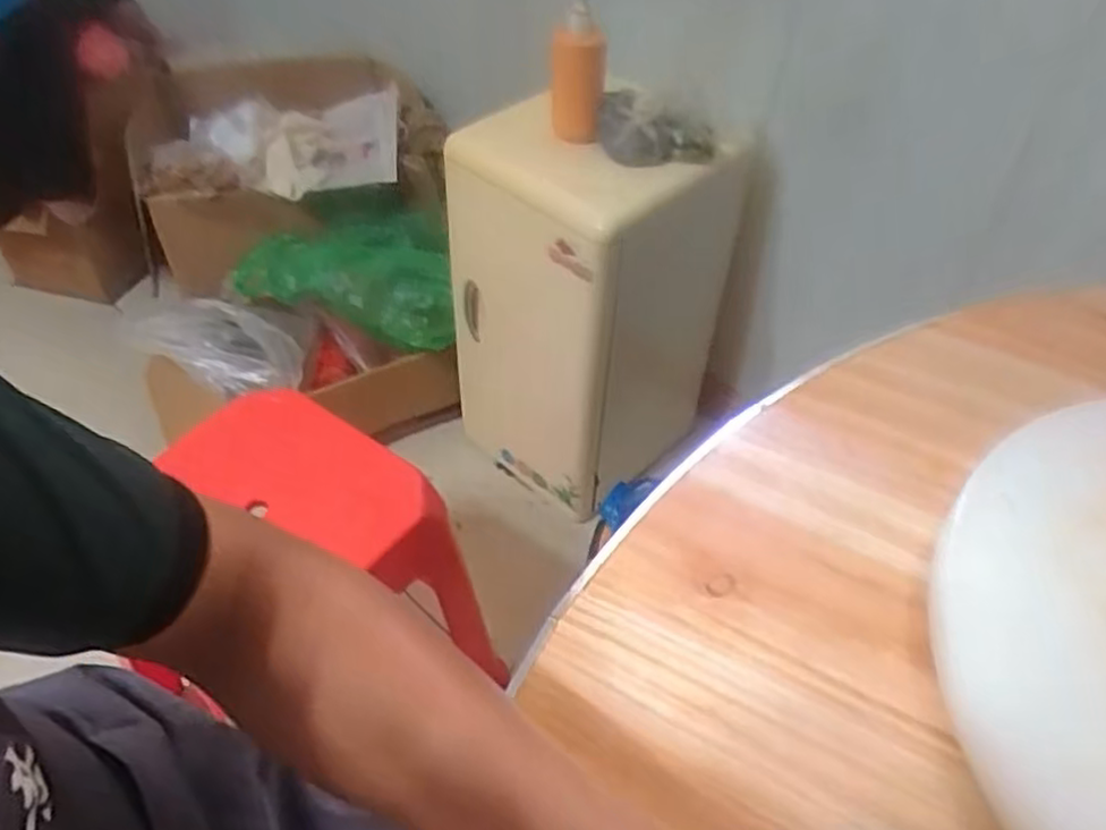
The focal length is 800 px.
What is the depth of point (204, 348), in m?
1.288
